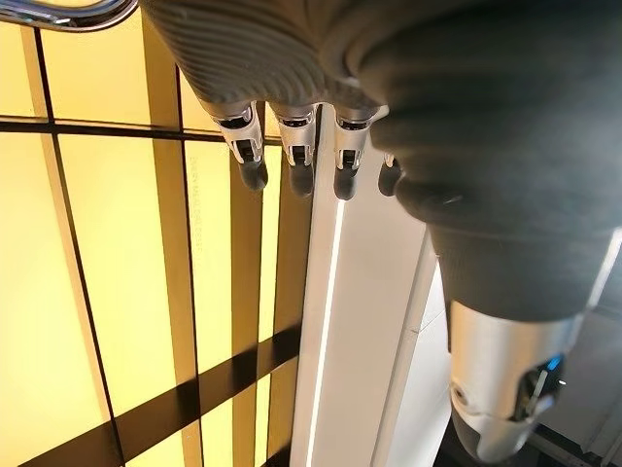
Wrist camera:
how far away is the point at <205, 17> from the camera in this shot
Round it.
It's about 7 centimetres away.
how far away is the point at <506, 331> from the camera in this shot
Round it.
It's about 7 centimetres away.
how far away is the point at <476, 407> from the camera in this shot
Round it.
It's about 8 centimetres away.
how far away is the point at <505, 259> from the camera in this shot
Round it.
It's about 6 centimetres away.
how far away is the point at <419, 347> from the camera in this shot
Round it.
It's about 90 centimetres away.
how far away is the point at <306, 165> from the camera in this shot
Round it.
It's about 18 centimetres away.
